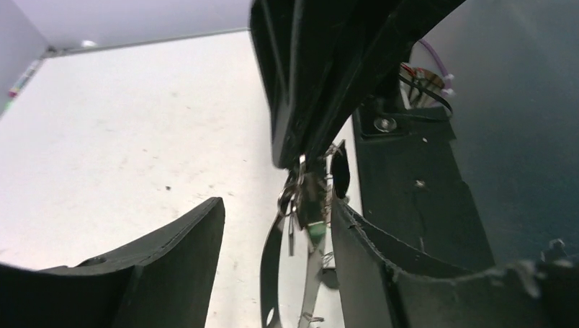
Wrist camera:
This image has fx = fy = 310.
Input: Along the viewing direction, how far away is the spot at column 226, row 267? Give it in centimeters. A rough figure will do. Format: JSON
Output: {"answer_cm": 37}
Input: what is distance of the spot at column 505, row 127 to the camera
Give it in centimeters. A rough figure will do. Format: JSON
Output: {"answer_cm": 43}
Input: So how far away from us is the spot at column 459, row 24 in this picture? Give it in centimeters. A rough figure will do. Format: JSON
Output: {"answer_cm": 58}
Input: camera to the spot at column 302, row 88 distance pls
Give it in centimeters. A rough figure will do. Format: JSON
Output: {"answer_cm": 12}
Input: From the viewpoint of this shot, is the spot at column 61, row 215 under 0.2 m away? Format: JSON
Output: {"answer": false}
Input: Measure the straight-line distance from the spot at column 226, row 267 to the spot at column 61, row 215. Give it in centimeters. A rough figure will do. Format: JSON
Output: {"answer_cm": 28}
